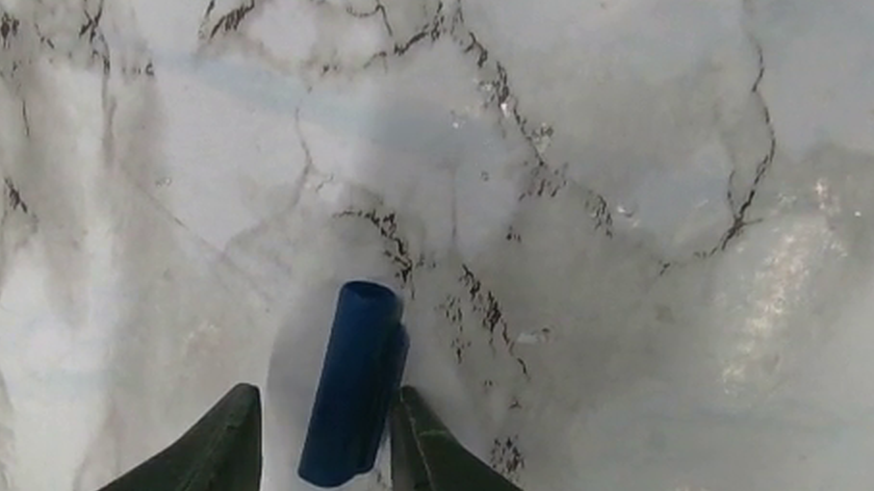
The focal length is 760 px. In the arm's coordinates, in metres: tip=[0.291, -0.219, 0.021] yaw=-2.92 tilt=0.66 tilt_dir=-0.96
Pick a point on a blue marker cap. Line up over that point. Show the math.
Blue marker cap: pixel (364, 359)
Where the gripper would land: (328, 404)
Gap right in the image ≈ 0.008 m
Gap up in the image ≈ 0.011 m
Image right, in the arm's axes = (cos(yaw), sin(yaw)) = (cos(-2.92), sin(-2.92)) = (-0.976, -0.220)
Image up, in the arm's axes = (-sin(yaw), cos(yaw)) = (0.220, -0.976)
Move = gap right × image right + gap up × image up = 0.008 × (-0.976, -0.220) + 0.011 × (0.220, -0.976) = (-0.005, -0.012) m
Goal = tip + move = (0.291, -0.219) + (-0.005, -0.012) = (0.286, -0.231) m
Distance to move = √((-0.005)² + (-0.012)²) = 0.013 m
Lined up before moving (within 0.02 m)? 0.013 < 0.02, so yes
